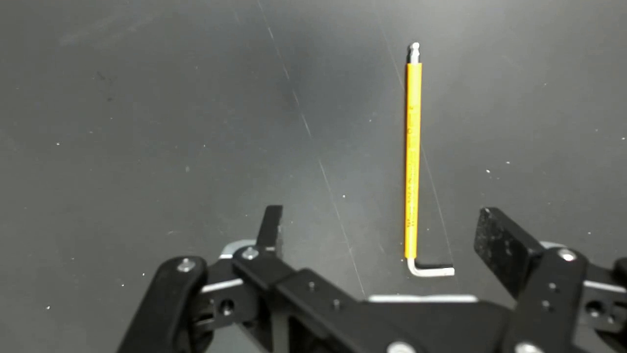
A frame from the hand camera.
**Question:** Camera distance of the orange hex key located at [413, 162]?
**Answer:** approx. 9.2 inches

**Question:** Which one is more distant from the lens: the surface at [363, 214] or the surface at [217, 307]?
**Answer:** the surface at [363, 214]

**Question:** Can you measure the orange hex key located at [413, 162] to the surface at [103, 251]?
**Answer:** approx. 9.5 inches

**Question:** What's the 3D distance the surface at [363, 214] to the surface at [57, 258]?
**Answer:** approx. 9.5 inches

